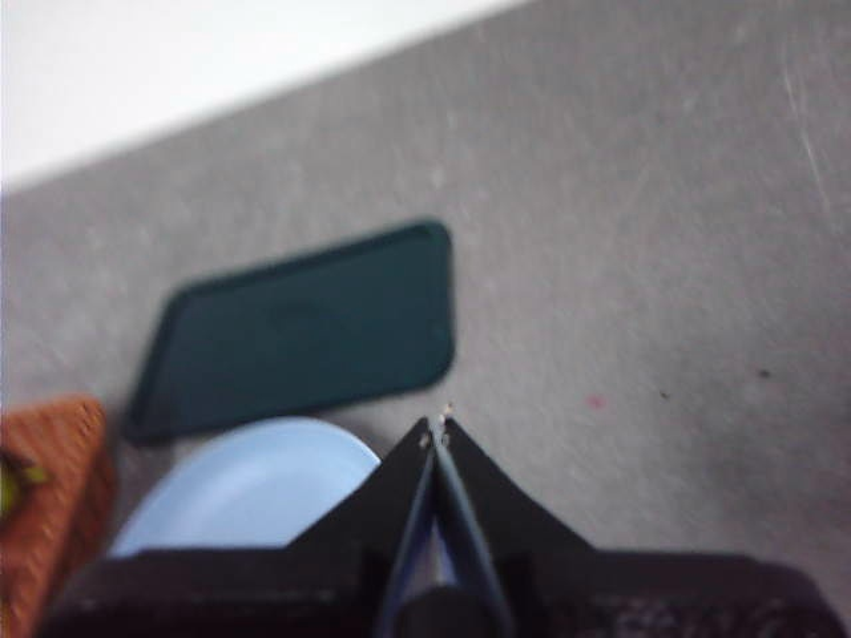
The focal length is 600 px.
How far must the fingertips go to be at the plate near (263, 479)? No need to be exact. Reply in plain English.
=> The distance from the fingertips to the plate near (263, 479) is 30 centimeters.
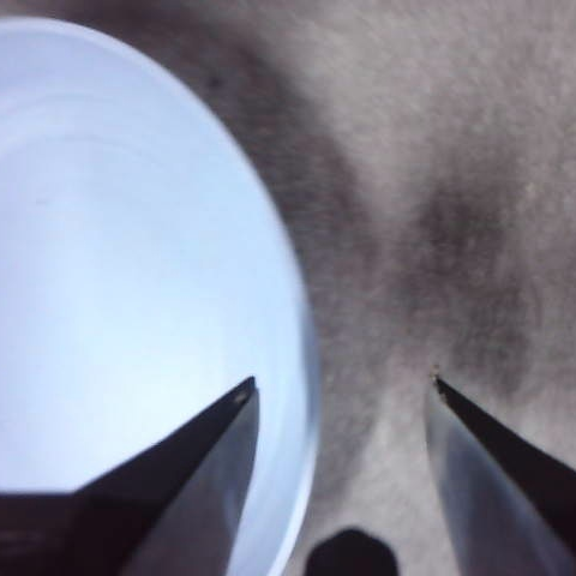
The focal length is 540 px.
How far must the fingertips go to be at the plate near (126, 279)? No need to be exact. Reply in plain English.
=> The distance from the fingertips to the plate near (126, 279) is 8 centimeters.
